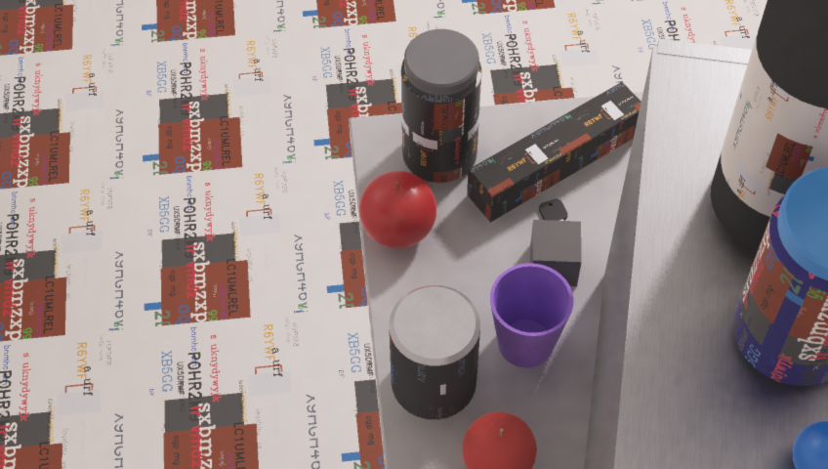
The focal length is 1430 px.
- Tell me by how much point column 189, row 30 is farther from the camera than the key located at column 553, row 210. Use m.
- Just about 1.24 metres.
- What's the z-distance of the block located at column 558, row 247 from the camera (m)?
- 1.27 metres.
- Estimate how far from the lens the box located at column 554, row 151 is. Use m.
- The depth is 1.32 metres.
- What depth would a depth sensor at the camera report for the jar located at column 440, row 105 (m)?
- Around 1.25 metres.
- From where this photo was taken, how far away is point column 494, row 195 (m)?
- Point column 494, row 195 sits about 1.29 metres away.
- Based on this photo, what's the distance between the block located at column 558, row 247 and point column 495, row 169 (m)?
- Somewhere around 0.10 metres.
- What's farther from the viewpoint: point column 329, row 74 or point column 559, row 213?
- Farther: point column 329, row 74
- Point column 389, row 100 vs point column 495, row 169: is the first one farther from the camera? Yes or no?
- Yes
